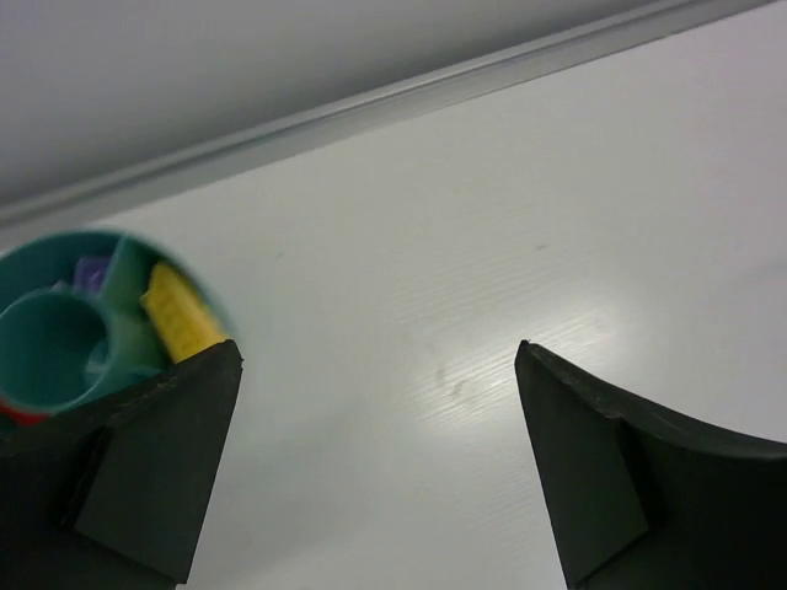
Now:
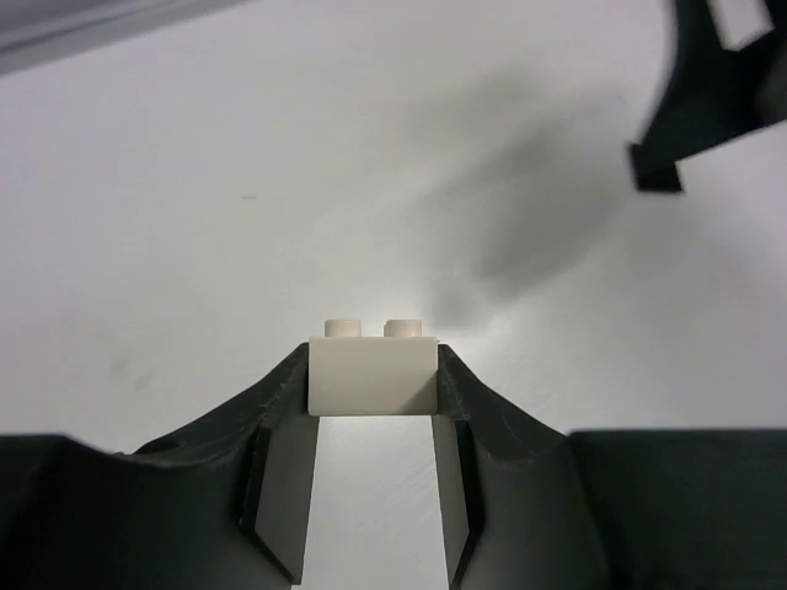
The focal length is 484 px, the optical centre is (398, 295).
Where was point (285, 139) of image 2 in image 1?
[573, 199]
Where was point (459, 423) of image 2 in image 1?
on the gripper
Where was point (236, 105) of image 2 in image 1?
[535, 166]
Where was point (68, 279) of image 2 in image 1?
[408, 298]
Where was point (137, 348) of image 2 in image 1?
[455, 361]
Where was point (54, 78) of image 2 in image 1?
[401, 135]
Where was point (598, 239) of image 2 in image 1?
out of view
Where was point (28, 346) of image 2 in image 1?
[380, 347]
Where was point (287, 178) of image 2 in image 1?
[573, 234]
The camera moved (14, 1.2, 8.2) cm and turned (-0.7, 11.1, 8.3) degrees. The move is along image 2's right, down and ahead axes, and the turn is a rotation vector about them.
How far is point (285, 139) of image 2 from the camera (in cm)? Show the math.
In image 1: (573, 199)
Lens distortion: small
Corrected for the turn = (573, 199) rotated by (0.7, -11.1, -8.3) degrees = (458, 181)
Parallax in x = 458 − 285 = 173 px
Pixels from centre = 458 − 398 = 60 px
Depth = (focal length × move right − pixels from centre × move ahead) ÷ parallax = (484 × 14 − 60 × 8.2) ÷ 173 = (6776 − 492) ÷ 173 = 6284 ÷ 173 = 36.3 cm
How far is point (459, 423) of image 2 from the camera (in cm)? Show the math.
In image 1: it moves with the camera, so can't triangulate
Depth ≈ 8.6 cm
